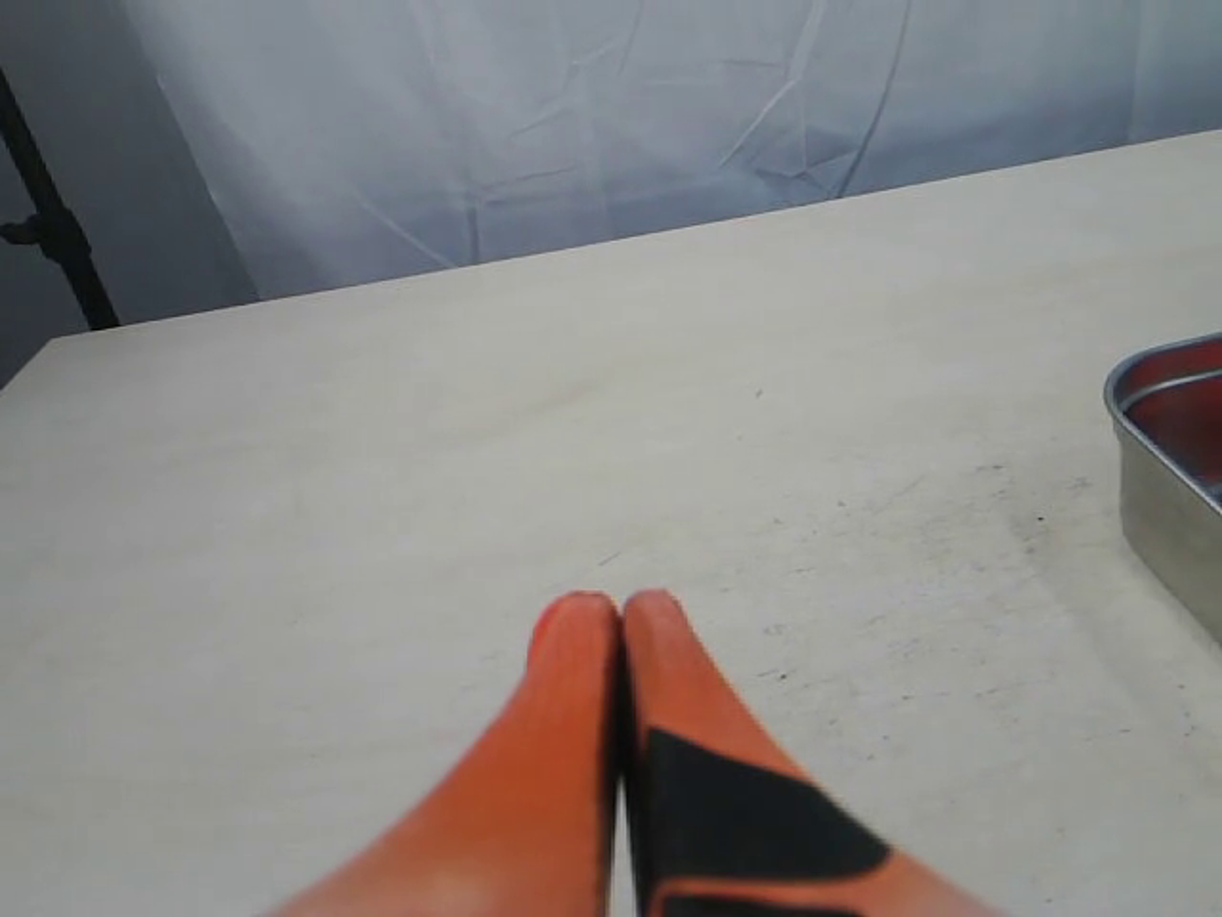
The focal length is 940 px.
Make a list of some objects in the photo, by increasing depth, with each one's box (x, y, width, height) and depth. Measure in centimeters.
1. silver metal container: [1106, 334, 116, 308], 35.4 cm
2. white plastic sheet: [124, 0, 1098, 296], 71.0 cm
3. black metal stand: [0, 69, 120, 262], 71.4 cm

